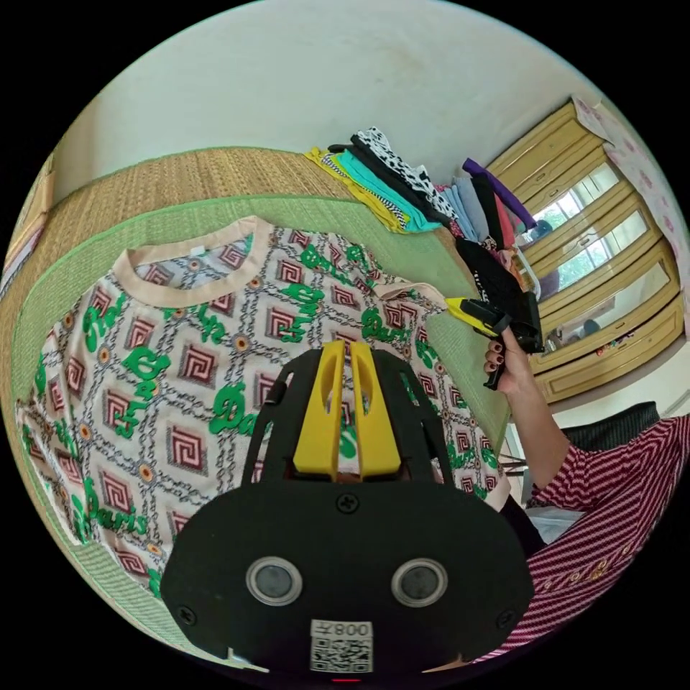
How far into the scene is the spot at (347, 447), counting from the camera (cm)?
approximately 22.8 cm

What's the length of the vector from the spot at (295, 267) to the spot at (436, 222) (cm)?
approximately 48.8 cm

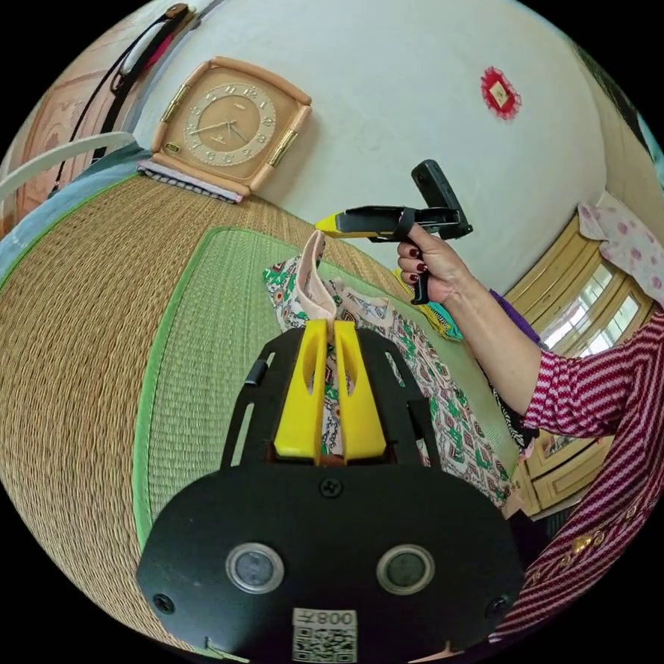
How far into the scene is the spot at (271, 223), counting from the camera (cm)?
approximately 52.9 cm

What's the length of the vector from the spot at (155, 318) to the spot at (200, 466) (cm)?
approximately 16.7 cm

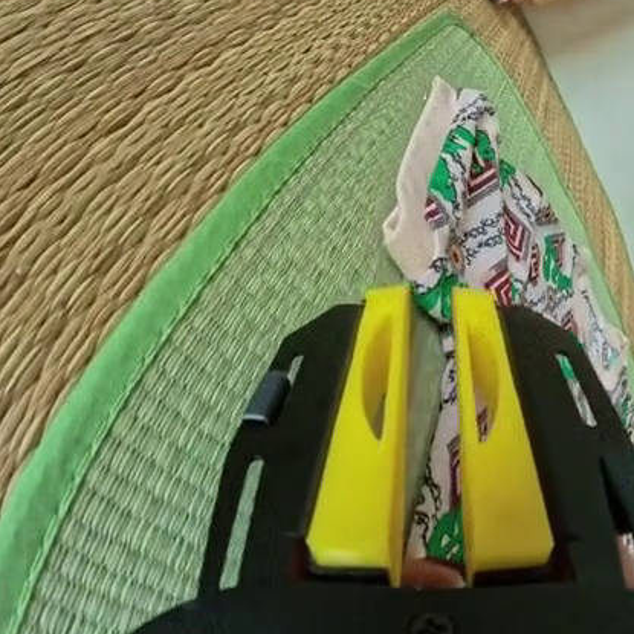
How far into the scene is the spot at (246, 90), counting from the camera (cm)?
approximately 16.0 cm

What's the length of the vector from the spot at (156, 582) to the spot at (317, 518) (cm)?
approximately 6.2 cm

